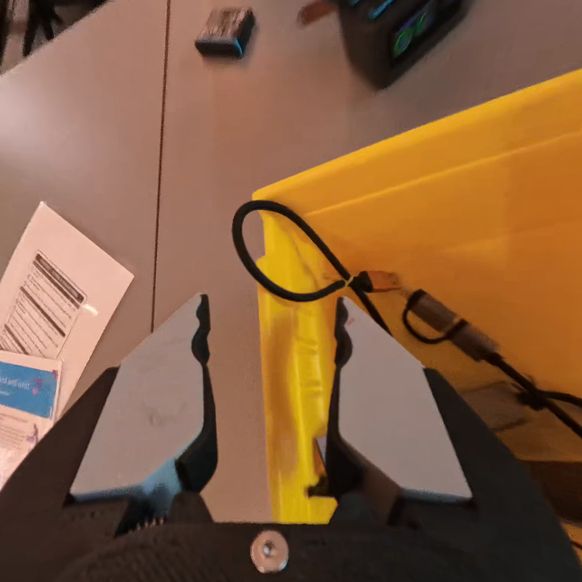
What's the distance between the dark plug located at <462, 337> and the small dark block located at <226, 31>? Roughly is fine. Say it as you would aloud.
Thirty-five centimetres
By how much does the camera's distance to the small dark block located at <226, 31> exceed its distance to the yellow bin located at <470, 201>? Roughly is fine. Say it as you would aloud.
Sixteen centimetres
What distance separates the dark plug located at <462, 337> from the camera? Roughly is fine. Say it as you would aloud.
Eighteen centimetres
The spot at pixel <415, 376> is how far from the camera? Roughly is fine. Say it as you would aloud.
Nine centimetres
By what amount is the spot at pixel <369, 133> deeper than the spot at pixel <492, 371>? Roughly is fine. Say it as you would aloud.
Seven centimetres
depth check: the spot at pixel <125, 426> vs the spot at pixel <537, 388>, which is farther
The spot at pixel <537, 388>
What depth does the camera see the spot at pixel <434, 156> at? Roughly is fine. Say it as you would aloud.
Fifteen centimetres
Any idea how far the yellow bin located at <470, 201> is from the spot at pixel <41, 2>? Roughly is fine. Say it as you would aloud.
Two hundred seventy-two centimetres
